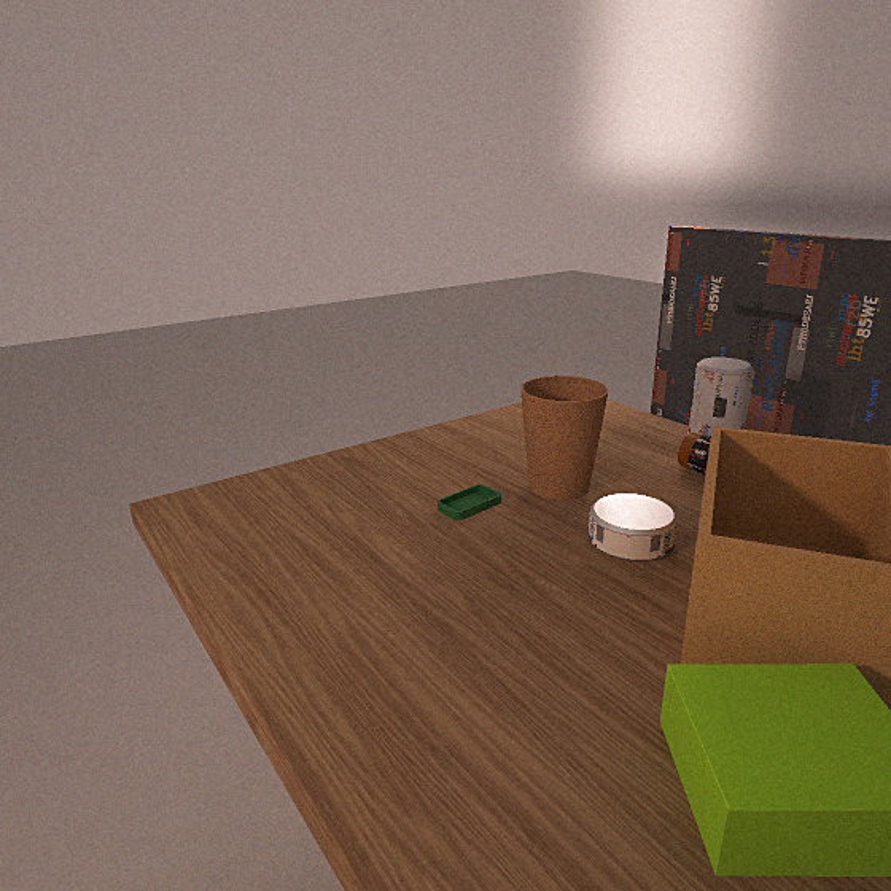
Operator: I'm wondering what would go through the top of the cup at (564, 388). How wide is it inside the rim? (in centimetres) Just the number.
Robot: 9.1
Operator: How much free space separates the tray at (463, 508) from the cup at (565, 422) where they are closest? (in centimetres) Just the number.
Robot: 4.4
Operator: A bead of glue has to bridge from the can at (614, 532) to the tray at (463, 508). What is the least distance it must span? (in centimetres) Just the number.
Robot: 11.1
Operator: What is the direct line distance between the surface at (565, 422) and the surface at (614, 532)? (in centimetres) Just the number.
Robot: 13.9
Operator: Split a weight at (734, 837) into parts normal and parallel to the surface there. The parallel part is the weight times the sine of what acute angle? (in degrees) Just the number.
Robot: 90
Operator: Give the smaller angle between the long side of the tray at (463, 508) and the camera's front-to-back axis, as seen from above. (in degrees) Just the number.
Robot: 50
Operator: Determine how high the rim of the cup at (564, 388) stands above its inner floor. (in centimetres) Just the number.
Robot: 11.4
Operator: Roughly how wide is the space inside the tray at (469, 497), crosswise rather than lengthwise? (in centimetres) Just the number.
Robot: 3.4
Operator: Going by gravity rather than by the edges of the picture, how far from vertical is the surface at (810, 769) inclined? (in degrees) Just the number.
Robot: 90
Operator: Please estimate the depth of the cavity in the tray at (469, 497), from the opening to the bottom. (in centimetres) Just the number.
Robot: 0.8
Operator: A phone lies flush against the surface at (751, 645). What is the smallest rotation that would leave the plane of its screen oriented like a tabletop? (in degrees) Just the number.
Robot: 90
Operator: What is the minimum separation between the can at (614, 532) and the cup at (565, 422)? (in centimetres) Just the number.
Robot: 5.8
